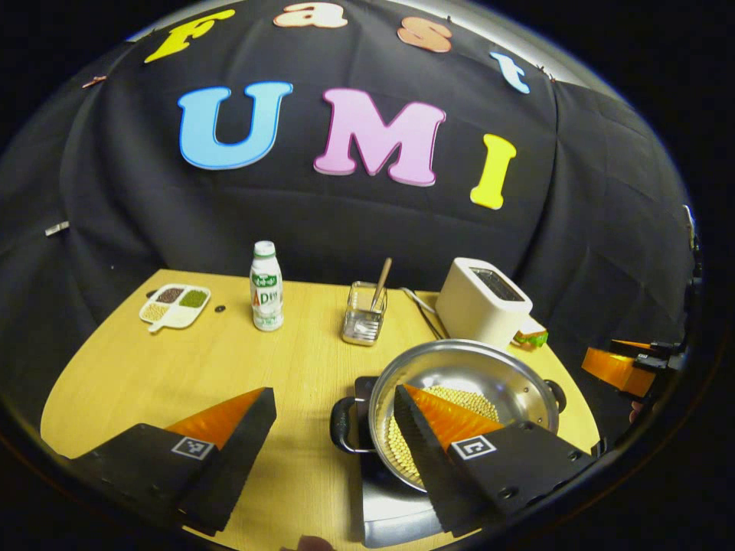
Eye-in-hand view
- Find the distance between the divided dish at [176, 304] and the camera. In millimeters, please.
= 443
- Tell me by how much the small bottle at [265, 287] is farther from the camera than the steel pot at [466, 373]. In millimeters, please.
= 105
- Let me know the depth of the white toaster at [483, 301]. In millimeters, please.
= 425
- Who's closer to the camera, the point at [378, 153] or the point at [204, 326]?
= point at [204, 326]
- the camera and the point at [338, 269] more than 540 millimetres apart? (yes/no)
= Yes
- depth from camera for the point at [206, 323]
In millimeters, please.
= 444
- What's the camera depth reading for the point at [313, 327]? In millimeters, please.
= 511
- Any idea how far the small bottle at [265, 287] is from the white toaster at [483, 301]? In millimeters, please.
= 408
